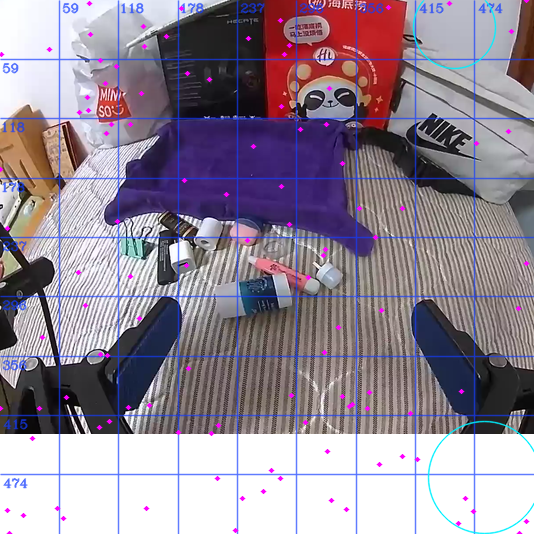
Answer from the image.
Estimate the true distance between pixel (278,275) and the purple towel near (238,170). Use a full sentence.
The 3D distance between pixel (278,275) and the purple towel near (238,170) comes to 21.6 cm.
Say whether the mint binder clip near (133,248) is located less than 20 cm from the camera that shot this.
Nope.
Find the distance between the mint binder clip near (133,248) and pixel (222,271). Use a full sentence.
The actual distance between the mint binder clip near (133,248) and pixel (222,271) is close to 13.5 cm.
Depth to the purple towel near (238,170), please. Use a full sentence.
The distance from the camera to the purple towel near (238,170) comes out to 42.8 cm.
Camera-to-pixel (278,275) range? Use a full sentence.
By my estimate, pixel (278,275) is 26.8 cm from the camera.
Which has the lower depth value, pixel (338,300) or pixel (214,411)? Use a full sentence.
Between pixel (338,300) and pixel (214,411), the one that comes first in depth is pixel (214,411).
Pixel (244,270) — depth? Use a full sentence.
Relative to the camera, pixel (244,270) sits at a depth of 31.3 cm.
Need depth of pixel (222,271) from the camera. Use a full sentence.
The photo places pixel (222,271) at a depth of 31.5 cm.
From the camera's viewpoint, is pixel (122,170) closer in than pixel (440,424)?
Nope.
